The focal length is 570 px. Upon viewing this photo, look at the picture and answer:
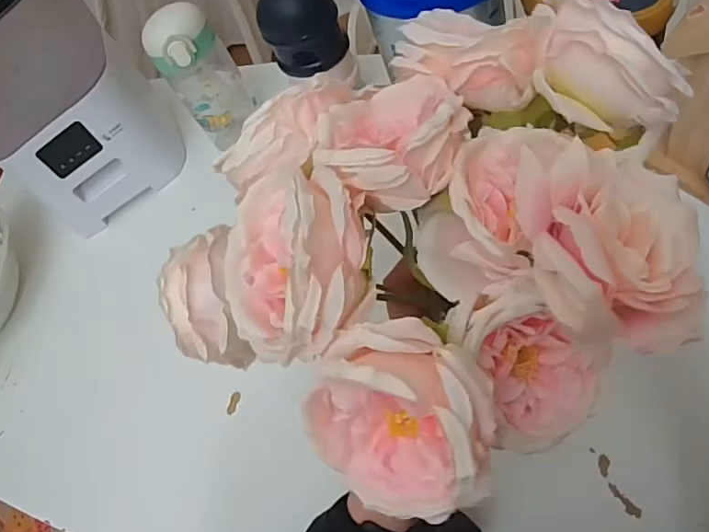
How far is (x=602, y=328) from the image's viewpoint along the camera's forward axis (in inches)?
6.77

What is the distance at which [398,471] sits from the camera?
0.691 feet

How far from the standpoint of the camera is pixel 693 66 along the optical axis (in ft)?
1.178

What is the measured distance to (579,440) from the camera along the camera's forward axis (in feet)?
1.284

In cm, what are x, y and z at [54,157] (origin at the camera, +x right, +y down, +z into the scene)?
(-32.2, -12.2, 53.7)

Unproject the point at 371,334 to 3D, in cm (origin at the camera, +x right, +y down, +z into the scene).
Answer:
(0.6, 2.4, 19.5)

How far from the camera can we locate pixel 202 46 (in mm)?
511

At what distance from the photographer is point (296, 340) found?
19.9 cm

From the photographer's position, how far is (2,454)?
22.04 inches

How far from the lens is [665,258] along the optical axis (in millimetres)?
181

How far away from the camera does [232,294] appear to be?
0.234 m
